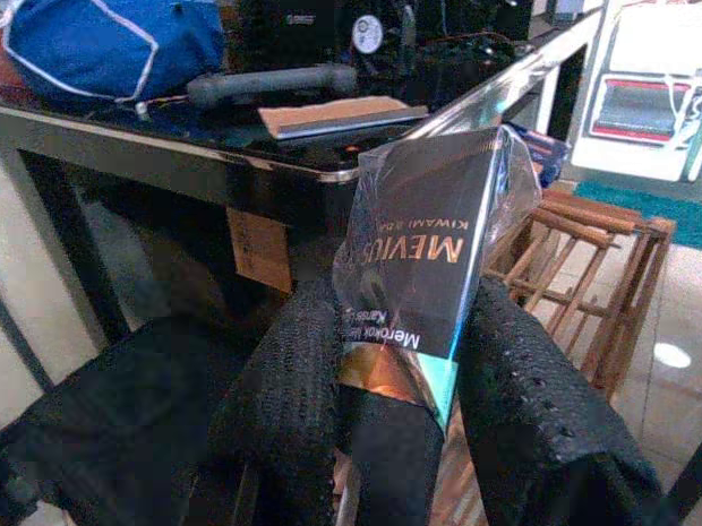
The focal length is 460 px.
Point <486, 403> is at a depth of 6.9 cm.
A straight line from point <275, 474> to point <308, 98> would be 54.1 cm long.
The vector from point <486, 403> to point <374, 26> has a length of 63.5 cm.
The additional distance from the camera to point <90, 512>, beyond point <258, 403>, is 55.0 cm.
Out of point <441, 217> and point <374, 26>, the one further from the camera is point <374, 26>.
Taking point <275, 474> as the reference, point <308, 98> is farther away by 49.1 cm.
